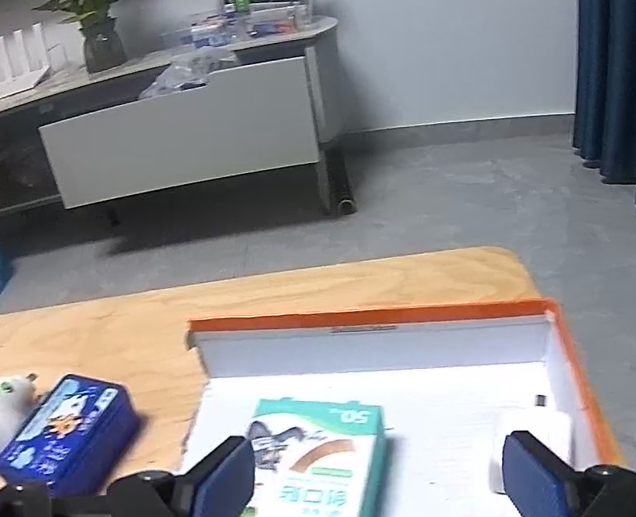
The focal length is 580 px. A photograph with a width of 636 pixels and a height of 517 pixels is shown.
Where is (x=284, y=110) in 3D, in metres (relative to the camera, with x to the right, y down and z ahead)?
(-0.071, -0.298, 1.153)

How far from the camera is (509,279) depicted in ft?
1.407

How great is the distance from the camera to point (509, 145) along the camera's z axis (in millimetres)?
1624

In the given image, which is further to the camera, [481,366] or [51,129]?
[51,129]

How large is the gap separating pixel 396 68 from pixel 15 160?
1052mm

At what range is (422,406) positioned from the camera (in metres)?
0.327

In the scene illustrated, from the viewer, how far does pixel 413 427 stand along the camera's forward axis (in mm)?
314

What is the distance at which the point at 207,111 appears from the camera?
1148 millimetres

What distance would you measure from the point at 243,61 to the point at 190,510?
119.9 cm

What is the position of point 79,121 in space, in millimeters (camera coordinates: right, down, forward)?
(-505, -291, 1139)

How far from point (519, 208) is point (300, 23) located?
0.661m

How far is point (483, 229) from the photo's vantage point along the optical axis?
1254 mm

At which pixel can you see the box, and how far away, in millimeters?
(375,320), 341 millimeters

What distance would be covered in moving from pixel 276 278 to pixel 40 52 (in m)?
1.348

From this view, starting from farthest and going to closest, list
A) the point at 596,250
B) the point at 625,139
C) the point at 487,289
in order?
1. the point at 625,139
2. the point at 596,250
3. the point at 487,289

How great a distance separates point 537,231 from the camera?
1.213 m

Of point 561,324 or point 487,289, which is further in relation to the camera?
point 487,289

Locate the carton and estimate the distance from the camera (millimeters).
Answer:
(312, 489), 252 millimeters

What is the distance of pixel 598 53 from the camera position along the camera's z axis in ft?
4.197

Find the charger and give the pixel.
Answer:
[539, 430]
